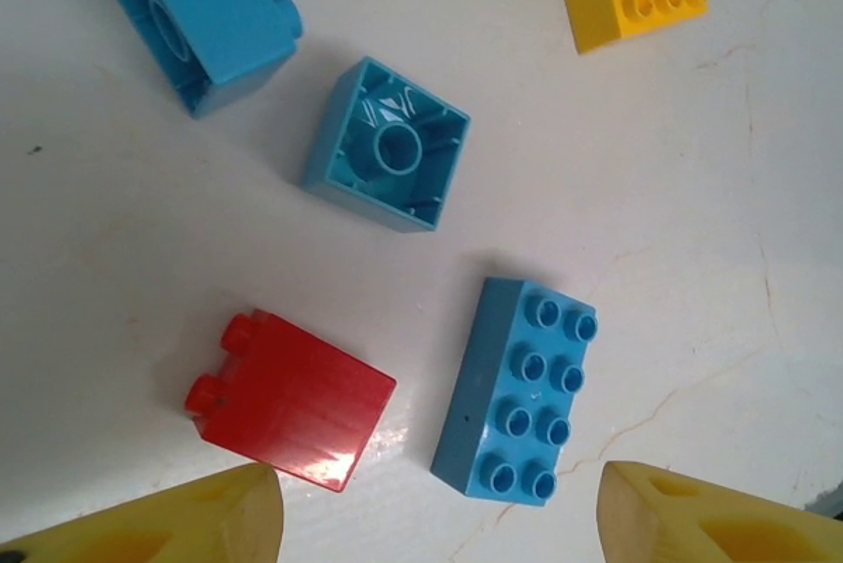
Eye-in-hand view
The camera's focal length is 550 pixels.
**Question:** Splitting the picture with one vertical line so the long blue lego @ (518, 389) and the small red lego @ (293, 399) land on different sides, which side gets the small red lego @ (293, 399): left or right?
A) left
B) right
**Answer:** A

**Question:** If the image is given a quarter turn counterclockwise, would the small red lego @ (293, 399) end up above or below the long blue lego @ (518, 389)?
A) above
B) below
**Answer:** B

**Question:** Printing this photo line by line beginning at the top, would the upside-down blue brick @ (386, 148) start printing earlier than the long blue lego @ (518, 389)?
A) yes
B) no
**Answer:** A

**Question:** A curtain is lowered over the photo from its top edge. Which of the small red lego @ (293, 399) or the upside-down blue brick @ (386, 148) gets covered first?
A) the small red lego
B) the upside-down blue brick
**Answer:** B

